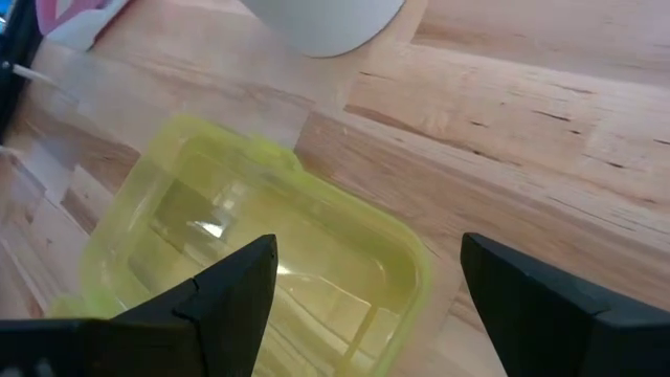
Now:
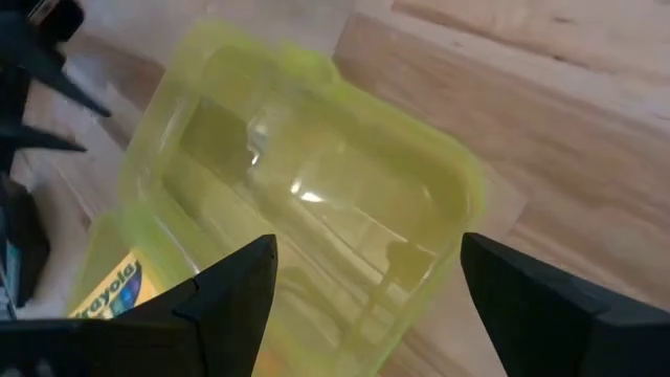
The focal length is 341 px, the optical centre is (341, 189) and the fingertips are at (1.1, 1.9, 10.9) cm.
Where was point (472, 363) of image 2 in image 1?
out of view
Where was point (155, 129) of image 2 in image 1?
[125, 210]
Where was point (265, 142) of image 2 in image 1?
[231, 221]
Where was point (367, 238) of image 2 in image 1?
[334, 309]
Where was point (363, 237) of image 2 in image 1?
[330, 308]
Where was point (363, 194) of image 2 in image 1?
[326, 266]
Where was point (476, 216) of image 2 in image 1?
[425, 285]
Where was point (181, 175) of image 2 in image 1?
[148, 254]
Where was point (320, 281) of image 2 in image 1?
[289, 360]
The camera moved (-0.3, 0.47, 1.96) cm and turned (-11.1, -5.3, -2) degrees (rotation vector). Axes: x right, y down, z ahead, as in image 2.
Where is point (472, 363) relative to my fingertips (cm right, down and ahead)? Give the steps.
Match in image 1: out of view, so can't triangulate
Depth by eye ≈ 13.8 cm
Right of the camera = (x − centre x) × depth ÷ focal length = (472 − 341) × 13.8 ÷ 341 = 5.3 cm
Down from the camera = (y − centre y) × depth ÷ focal length = (363 − 189) × 13.8 ÷ 341 = 7.0 cm
From the fingertips = (right, down, depth) − fingertips = (5.3, 7.0, 13.8) − (1.1, 1.9, 10.9) = (4.2, 5.1, 2.9) cm
Would closing now pinch that exact spot? no
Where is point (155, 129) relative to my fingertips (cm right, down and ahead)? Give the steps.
Match in image 1: (125, 210)
Lens distortion: small, but the shift is too small to rely on once the turn is undone
Depth by eye ≈ 27.5 cm
Right of the camera ≈ -15.2 cm
Down from the camera ≈ -4.9 cm
From the fingertips = (right, down, depth) − fingertips = (-15.2, -4.9, 27.5) − (1.1, 1.9, 10.9) = (-16.3, -6.8, 16.6) cm
Would closing now pinch that exact spot? no
